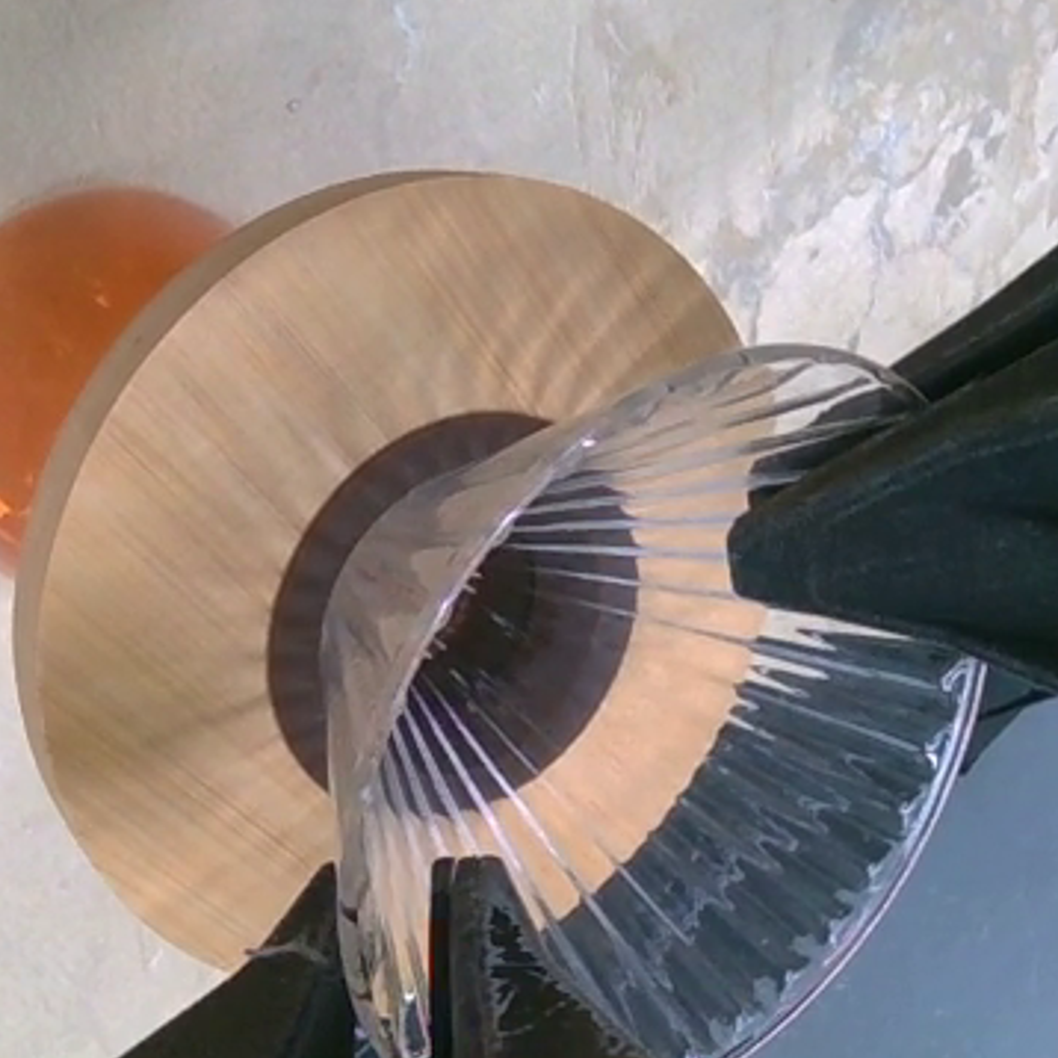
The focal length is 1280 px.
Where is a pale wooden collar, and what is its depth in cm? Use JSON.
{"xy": [193, 542], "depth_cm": 15.4}
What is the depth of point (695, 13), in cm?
33.0
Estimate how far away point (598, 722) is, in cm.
19.0
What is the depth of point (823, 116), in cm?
36.6
